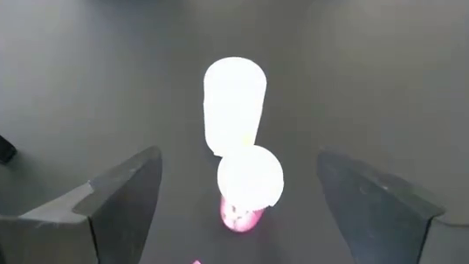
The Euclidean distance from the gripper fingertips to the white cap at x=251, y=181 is 1.0 centimeters.
